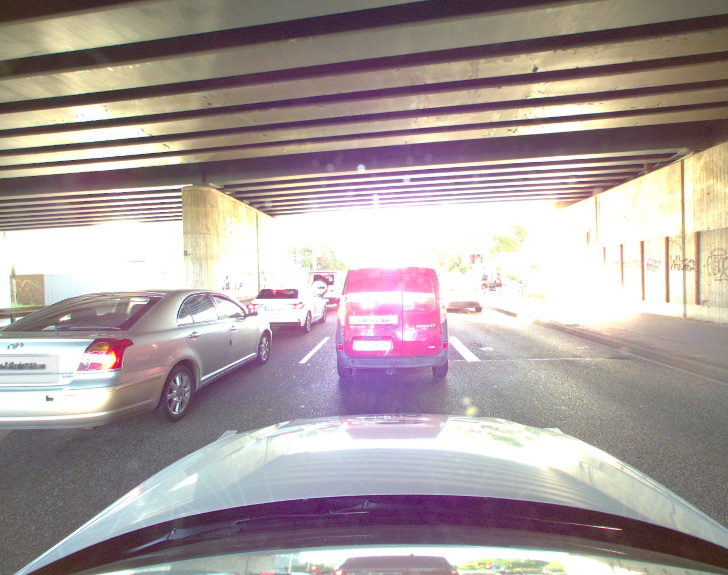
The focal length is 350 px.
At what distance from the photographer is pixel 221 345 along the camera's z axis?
16.6 feet

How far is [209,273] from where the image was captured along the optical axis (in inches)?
510

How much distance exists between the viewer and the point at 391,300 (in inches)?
204

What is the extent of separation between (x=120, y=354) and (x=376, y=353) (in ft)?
9.82

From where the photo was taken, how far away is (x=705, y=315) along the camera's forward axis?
897 centimetres

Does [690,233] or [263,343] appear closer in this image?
[263,343]

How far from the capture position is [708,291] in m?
8.81

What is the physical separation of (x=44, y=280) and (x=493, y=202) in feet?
109

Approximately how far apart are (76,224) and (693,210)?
2947 centimetres

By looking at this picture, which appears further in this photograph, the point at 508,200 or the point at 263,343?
the point at 508,200

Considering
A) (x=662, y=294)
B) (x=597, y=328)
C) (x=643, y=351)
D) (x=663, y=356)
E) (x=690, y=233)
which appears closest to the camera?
(x=663, y=356)

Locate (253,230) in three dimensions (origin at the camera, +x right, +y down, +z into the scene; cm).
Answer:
(-504, -262, 1666)

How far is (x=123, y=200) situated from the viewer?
55.1 ft

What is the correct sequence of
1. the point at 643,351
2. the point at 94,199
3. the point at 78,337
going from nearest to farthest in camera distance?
the point at 78,337 → the point at 643,351 → the point at 94,199

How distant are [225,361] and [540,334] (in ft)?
25.2

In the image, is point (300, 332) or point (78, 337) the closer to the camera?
point (78, 337)

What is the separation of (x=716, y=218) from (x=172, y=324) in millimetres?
12335

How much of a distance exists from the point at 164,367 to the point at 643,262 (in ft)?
44.9

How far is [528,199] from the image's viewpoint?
1742 cm

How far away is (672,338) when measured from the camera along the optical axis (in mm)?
6980

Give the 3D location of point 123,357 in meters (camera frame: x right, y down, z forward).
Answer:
(-2.18, 0.63, 3.40)

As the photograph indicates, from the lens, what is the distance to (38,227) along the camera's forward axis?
24254 millimetres

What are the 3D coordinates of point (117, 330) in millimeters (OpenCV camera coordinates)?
(-2362, 404, 3586)
